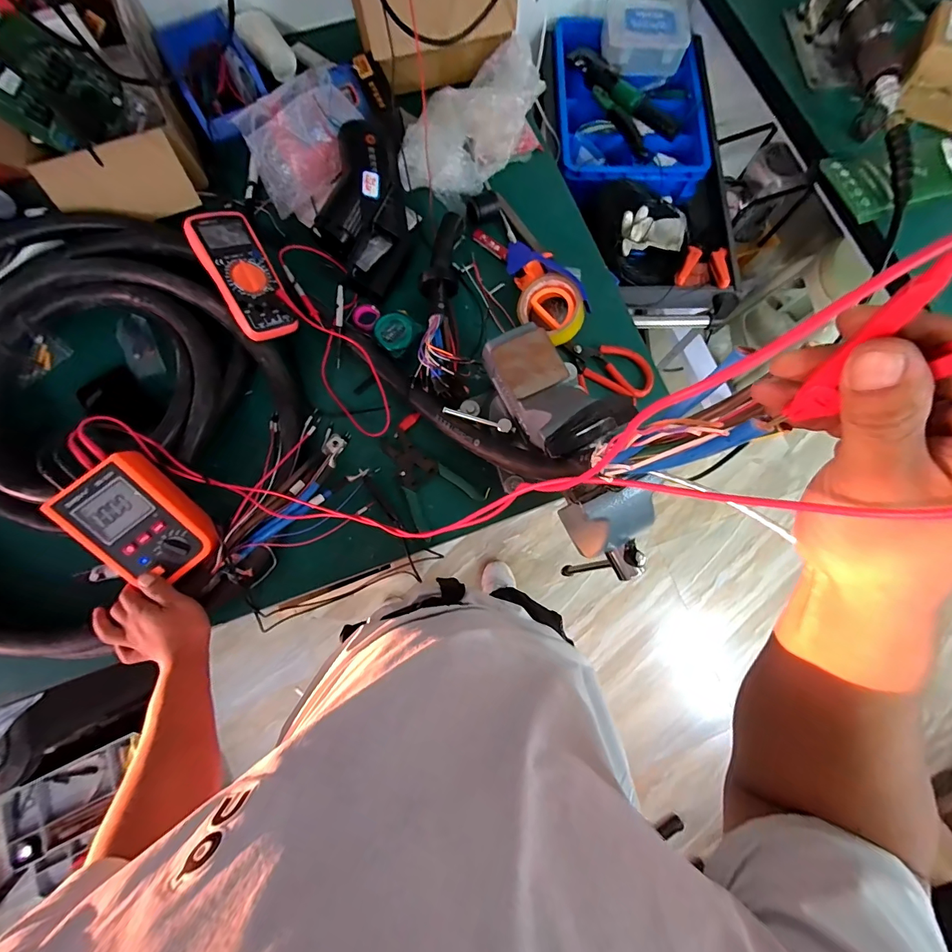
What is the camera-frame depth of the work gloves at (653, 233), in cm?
82.1
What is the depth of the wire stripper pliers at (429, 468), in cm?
59.9
